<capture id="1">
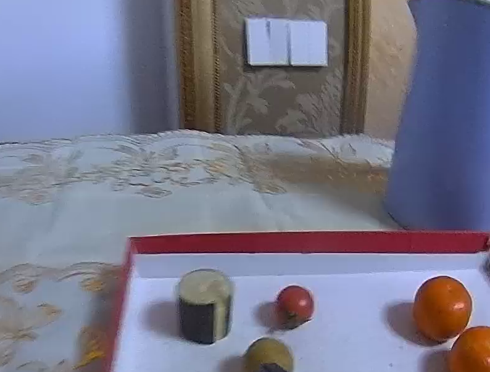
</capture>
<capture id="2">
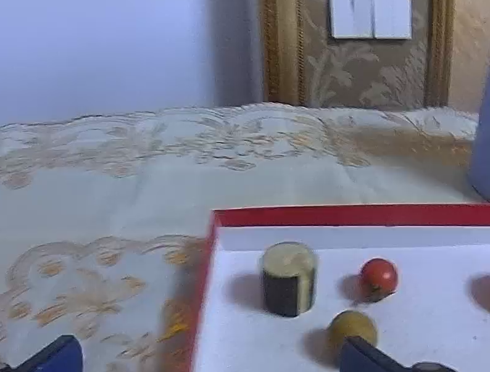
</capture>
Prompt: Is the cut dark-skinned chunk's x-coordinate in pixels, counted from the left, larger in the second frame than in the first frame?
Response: yes

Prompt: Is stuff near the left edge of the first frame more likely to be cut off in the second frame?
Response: no

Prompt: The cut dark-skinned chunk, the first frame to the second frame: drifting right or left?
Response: right

